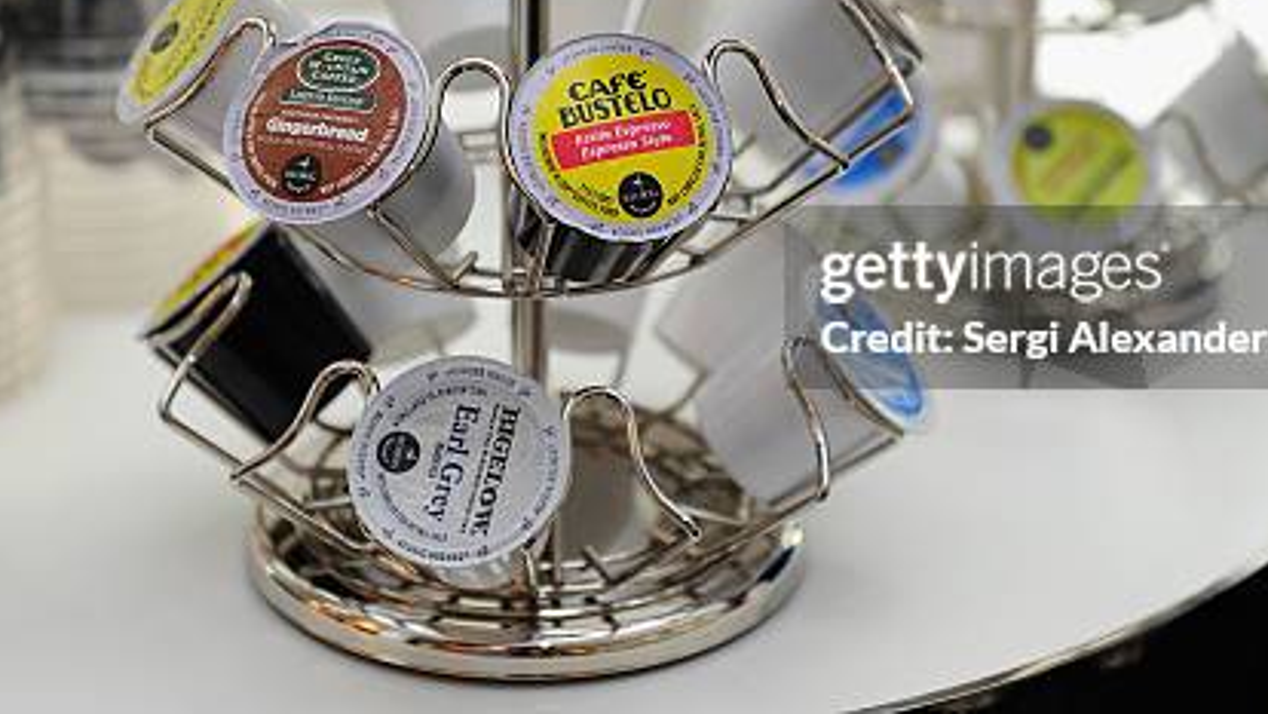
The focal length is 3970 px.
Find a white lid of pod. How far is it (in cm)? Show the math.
Position in the image: (457, 464)
Endpoints: (353, 504), (562, 418)
Size in the image = √((562 − 353)² + (504 − 418)²) = 226 px
Real size ≈ 5.4 cm
Distance from the camera = focal length × real size ÷ size in the image = 3970 × 5.4 ÷ 226 = 94.9 cm
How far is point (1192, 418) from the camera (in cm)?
110.3
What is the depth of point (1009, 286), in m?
1.162
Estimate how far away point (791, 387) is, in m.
0.992
